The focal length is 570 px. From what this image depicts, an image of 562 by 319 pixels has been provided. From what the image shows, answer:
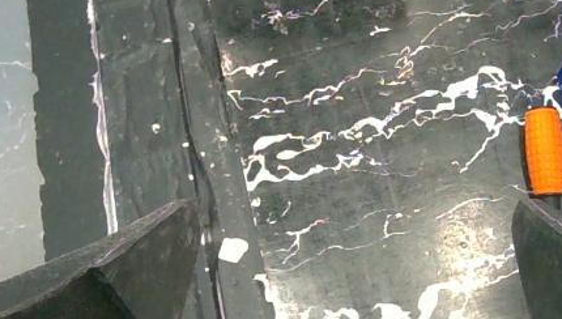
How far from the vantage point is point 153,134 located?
468mm

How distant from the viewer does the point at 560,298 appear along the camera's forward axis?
10.8 cm

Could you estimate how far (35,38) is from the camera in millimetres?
511

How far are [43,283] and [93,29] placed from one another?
0.45 m

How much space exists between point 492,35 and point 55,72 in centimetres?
36.1

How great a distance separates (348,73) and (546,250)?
34.6cm

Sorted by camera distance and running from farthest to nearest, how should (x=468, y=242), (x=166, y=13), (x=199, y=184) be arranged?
(x=166, y=13), (x=199, y=184), (x=468, y=242)

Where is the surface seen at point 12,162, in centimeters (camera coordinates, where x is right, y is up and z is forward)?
(-20.8, -0.2, 47.9)

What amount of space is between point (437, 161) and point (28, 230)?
31.3 centimetres

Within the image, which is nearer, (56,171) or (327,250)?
(327,250)

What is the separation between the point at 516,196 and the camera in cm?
39.6

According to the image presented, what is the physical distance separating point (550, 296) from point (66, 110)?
0.44m

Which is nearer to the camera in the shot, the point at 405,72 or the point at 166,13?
the point at 405,72

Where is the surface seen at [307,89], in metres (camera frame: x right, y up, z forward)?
(0.023, 0.056, 0.453)

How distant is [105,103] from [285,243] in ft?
0.62

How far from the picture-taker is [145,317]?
0.388 feet

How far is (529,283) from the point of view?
0.422ft

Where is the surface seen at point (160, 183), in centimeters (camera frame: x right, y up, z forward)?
(-9.1, -1.8, 45.5)

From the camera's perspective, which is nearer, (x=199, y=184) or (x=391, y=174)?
(x=391, y=174)

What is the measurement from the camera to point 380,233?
16.08 inches

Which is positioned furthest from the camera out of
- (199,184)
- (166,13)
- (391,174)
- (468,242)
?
(166,13)

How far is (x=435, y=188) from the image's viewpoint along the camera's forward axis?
0.41 meters

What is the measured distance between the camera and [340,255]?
16.13 inches
